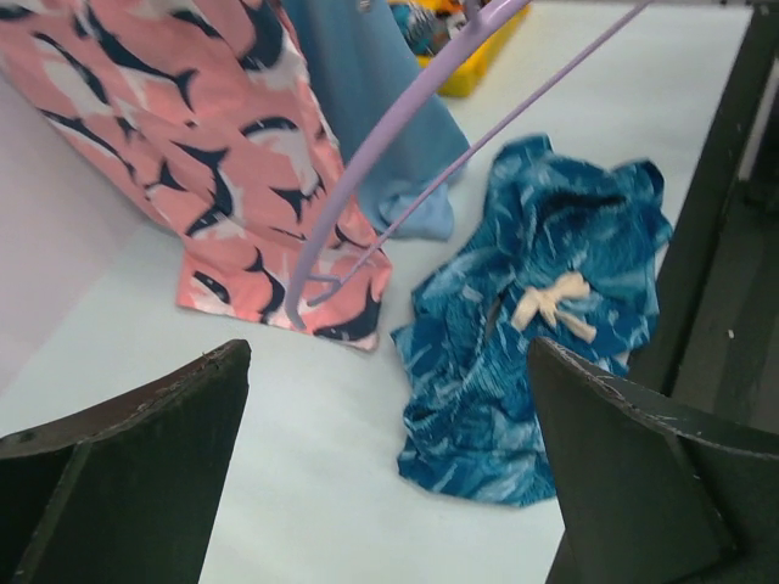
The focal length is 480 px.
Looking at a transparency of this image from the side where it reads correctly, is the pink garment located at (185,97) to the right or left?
left

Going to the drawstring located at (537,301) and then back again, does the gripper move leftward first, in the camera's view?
no

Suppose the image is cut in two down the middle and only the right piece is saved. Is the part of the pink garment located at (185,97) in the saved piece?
no

